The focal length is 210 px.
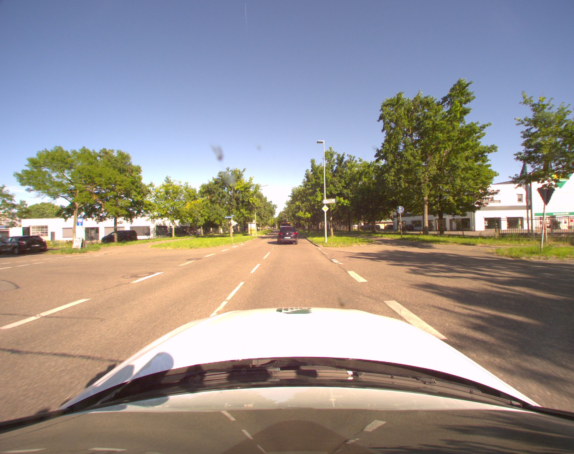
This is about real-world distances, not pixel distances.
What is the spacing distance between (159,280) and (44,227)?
204ft

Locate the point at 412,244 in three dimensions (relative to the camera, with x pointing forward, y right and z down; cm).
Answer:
(1553, 880, 132)

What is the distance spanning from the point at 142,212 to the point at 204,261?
22023 millimetres

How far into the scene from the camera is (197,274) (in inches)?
291

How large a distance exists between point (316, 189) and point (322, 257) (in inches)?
488

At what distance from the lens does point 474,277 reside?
5.91 metres

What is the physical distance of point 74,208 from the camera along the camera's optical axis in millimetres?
19973

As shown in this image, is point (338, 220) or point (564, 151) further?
point (338, 220)

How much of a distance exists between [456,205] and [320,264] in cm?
2128

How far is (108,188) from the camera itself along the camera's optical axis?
1966 cm

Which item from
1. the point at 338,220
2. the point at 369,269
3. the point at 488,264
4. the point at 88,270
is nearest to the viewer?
the point at 369,269

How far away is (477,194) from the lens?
20.8 m

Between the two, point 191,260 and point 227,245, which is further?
point 227,245

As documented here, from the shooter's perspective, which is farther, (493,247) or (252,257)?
(493,247)

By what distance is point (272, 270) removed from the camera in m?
7.85

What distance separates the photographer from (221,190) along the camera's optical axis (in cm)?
2790

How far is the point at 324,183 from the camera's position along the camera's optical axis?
72.6ft

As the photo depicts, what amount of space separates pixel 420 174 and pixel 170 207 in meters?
36.1

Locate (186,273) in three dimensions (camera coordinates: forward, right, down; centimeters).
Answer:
(775, -376, 170)

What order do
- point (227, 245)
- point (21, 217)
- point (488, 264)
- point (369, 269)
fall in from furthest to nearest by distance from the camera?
point (21, 217) → point (227, 245) → point (488, 264) → point (369, 269)

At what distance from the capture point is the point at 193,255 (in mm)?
12935

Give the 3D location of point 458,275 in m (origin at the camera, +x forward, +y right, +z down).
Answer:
(6.20, 4.84, 1.41)

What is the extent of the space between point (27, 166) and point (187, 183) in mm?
19195
